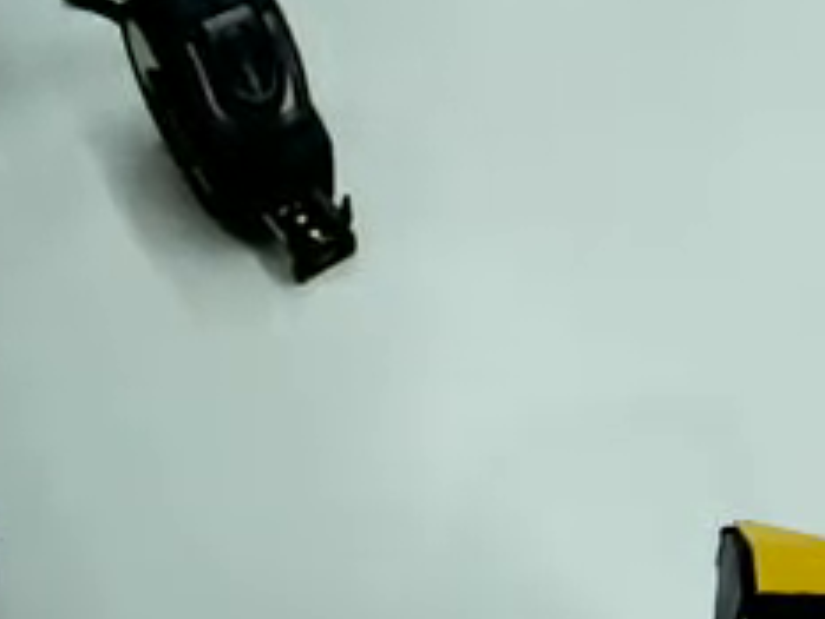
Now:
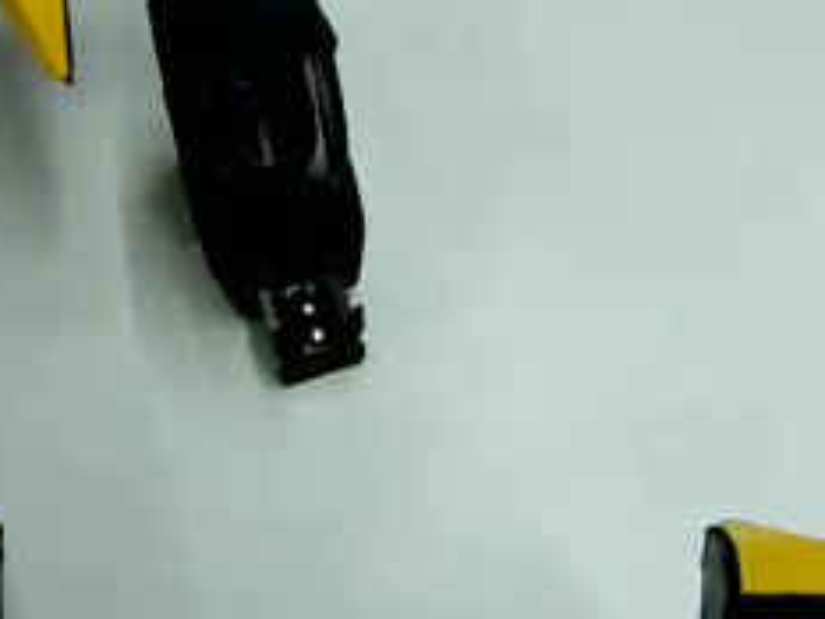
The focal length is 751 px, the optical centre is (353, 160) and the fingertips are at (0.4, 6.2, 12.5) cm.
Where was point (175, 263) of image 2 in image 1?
[172, 221]
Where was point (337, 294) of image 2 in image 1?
[323, 202]
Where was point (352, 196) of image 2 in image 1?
[318, 125]
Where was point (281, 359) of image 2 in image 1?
[293, 256]
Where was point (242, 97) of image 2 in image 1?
[228, 49]
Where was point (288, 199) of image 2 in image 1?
[270, 126]
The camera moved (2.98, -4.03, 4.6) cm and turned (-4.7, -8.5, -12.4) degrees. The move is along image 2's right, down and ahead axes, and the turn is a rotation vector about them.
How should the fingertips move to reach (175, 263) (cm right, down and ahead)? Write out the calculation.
Match in image 1: (172, 221)
Lens distortion: small
Corrected for the turn = (172, 221) rotated by (4.7, 8.5, 12.4) degrees = (284, 132)
Disparity in y = 132 - 263 = -131 px
Pixels from centre = 132 - 160 = -28 px
Depth = (focal length · move down - pixels from centre · move ahead) / disparity = (751 · (-4.03) - (-28) · 4.6) / (-131) = (-3026.53 - (-128.8)) / (-131) = -2897.73 / (-131) = 22.1 cm
Right of the camera ≈ -5.4 cm
Down from the camera ≈ 3.1 cm
Offset = (right, down, depth) - fingertips = (-5.4, 3.1, 22.1) - (0.4, 6.2, 12.5) = (-5.8, -3.1, 9.6) cm
Between the fingers? no
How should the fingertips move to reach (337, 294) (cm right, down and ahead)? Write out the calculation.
Match in image 1: (323, 202)
Lens distortion: small
Corrected for the turn = (323, 202) rotated by (4.7, 8.5, 12.4) degrees = (432, 145)
Disparity in y = 145 - 294 = -149 px
Pixels from centre = 145 - 160 = -15 px
Depth = (focal length · move down - pixels from centre · move ahead) / disparity = (751 · (-4.03) - (-15) · 4.6) / (-149) = (-3026.53 - (-69)) / (-149) = -2957.53 / (-149) = 19.8 cm
Right of the camera = (x - centre x) · depth / focal length = (337 - 353) · 19.8 / 751 = -0.4 cm
Down from the camera = (y - centre y) · depth / focal length = (294 - 160) · 19.8 / 751 = 3.5 cm
Offset = (right, down, depth) - fingertips = (-0.4, 3.5, 19.8) - (0.4, 6.2, 12.5) = (-0.8, -2.7, 7.3) cm
Between the fingers? no
